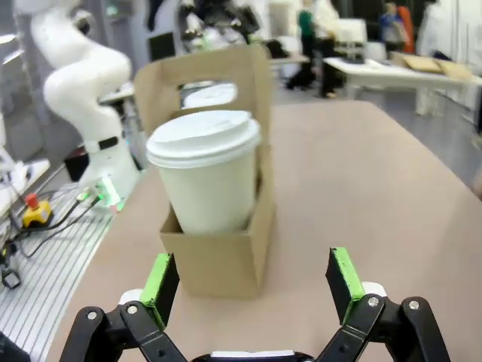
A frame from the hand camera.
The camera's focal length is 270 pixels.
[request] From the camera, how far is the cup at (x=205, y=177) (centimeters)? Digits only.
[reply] 18.8
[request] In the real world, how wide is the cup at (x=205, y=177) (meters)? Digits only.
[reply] 0.074
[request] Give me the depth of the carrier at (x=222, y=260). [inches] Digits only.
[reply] 9.3
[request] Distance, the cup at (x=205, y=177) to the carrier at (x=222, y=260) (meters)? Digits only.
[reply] 0.086
